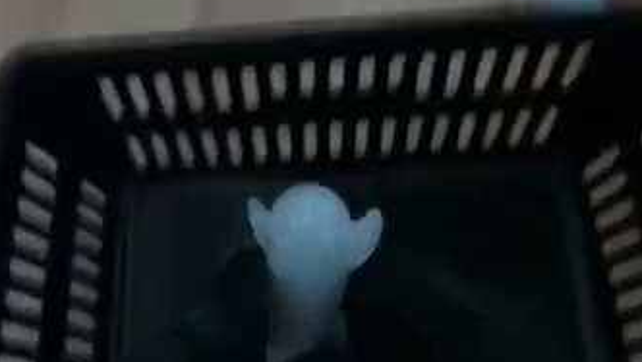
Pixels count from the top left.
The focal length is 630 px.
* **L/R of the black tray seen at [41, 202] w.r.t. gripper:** Left.
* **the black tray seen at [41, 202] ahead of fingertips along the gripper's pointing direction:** 45 mm.
